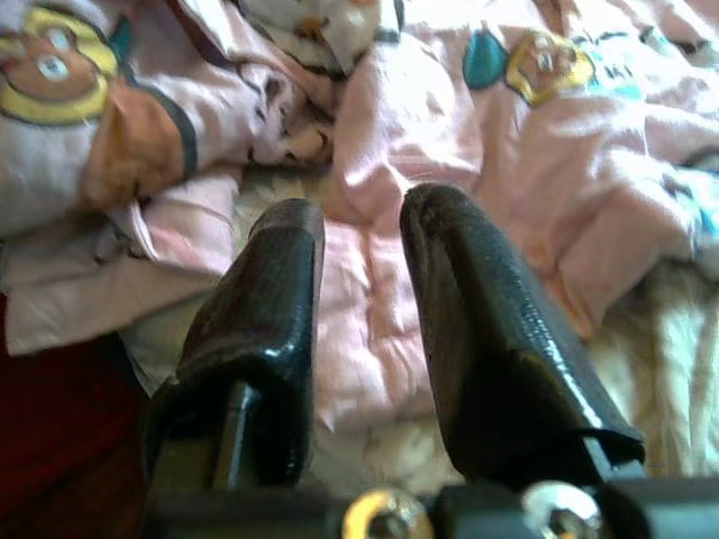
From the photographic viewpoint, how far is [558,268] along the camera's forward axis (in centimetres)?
27.9

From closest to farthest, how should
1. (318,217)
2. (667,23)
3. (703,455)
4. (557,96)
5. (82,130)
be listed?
(318,217), (703,455), (82,130), (557,96), (667,23)

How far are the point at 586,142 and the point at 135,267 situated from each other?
12.27 inches

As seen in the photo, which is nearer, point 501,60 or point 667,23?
point 501,60

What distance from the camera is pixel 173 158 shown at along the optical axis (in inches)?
11.73

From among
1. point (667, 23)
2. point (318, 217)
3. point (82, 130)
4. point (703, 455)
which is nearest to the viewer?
point (318, 217)

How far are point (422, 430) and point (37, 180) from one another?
273mm

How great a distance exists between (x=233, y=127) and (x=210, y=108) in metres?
0.019

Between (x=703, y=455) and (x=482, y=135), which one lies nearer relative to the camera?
(x=703, y=455)

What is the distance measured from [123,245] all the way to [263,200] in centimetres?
10.2

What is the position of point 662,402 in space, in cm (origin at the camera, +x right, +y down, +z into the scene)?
(17.1, 7.6, 24.5)

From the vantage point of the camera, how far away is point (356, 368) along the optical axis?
0.813ft

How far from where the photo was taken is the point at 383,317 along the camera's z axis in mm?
261

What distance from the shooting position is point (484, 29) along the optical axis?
379 mm

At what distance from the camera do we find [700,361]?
0.263m

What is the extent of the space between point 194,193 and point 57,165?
0.081 m

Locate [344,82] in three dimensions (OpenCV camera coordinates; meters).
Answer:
(-0.009, -0.153, 0.373)

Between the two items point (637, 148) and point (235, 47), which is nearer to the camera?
point (637, 148)

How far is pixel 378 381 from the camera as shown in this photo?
0.810 ft

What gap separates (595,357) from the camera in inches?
10.43

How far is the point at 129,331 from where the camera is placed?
1.080ft

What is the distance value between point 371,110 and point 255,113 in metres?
0.084

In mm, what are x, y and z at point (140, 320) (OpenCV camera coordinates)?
(-153, 40, 320)
